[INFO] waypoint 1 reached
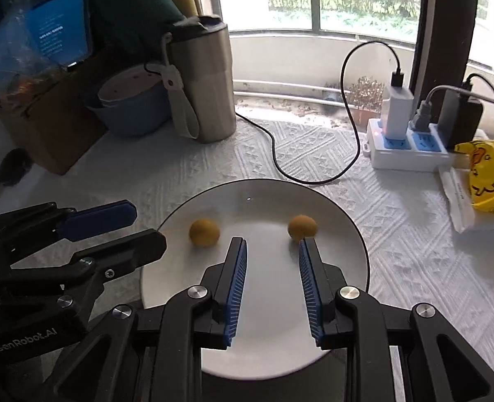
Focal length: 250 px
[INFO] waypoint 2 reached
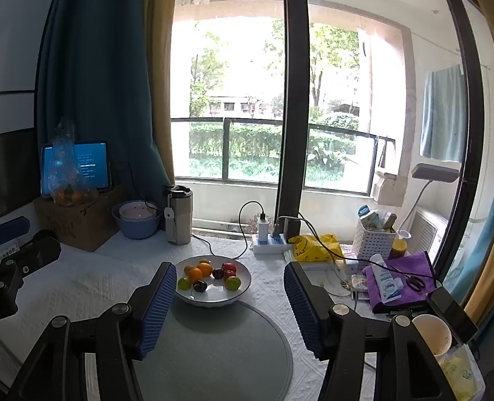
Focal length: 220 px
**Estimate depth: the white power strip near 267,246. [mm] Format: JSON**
{"result_mm": 607}

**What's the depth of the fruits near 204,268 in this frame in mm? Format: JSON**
{"result_mm": 479}

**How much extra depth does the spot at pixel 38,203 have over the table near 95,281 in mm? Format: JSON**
{"result_mm": 63}

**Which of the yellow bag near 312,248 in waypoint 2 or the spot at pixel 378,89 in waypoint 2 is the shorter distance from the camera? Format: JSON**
{"result": "yellow bag near 312,248 in waypoint 2"}

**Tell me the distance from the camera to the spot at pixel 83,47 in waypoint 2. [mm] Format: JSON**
{"result_mm": 457}

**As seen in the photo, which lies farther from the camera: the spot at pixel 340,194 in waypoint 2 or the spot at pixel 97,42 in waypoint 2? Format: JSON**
{"result": "spot at pixel 340,194 in waypoint 2"}

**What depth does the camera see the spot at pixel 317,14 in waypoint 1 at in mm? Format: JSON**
{"result_mm": 1311}

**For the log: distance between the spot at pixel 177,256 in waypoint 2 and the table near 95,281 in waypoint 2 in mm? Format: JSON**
{"result_mm": 232}

